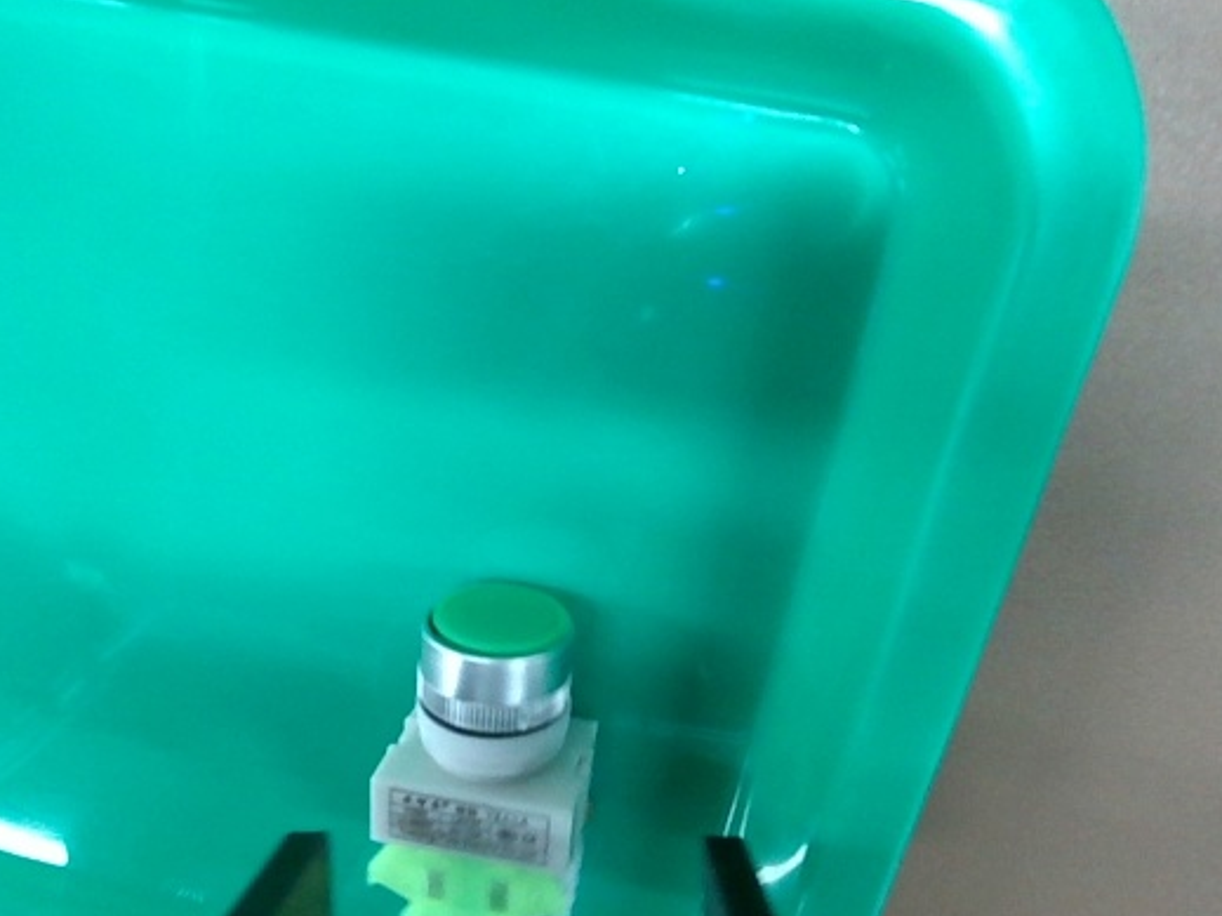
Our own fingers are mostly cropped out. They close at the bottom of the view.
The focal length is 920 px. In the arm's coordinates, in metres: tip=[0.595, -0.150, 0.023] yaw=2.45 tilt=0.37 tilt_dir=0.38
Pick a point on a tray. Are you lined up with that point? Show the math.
Tray: pixel (942, 425)
Where the gripper would land: (515, 875)
Error right in the picture ≈ 0.063 m
Error up in the picture ≈ 0.084 m
Picture right, in the arm's axes = (cos(yaw), sin(yaw)) = (cos(2.45), sin(2.45)) = (-0.770, 0.638)
Picture up, in the arm's axes = (-sin(yaw), cos(yaw)) = (-0.638, -0.770)
Move = error right × picture right + error up × picture up = 0.063 × (-0.770, 0.638) + 0.084 × (-0.638, -0.770) = (-0.102, -0.024) m
Target = tip + move = (0.595, -0.150) + (-0.102, -0.024) = (0.493, -0.174) m
Distance to move = √((-0.102)² + (-0.024)²) = 0.105 m
Lined up (within 0.02 m)? 0.105 ≥ 0.02, so no
